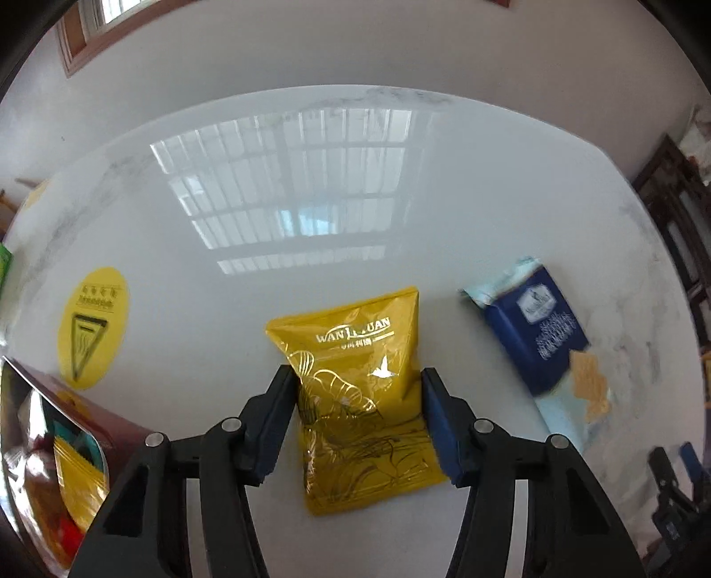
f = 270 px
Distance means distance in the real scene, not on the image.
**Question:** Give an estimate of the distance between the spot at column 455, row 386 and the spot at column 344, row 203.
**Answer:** 12.9 cm

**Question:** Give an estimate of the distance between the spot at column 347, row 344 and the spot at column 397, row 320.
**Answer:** 2.3 cm

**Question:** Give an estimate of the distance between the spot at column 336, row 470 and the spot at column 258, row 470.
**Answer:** 4.2 cm

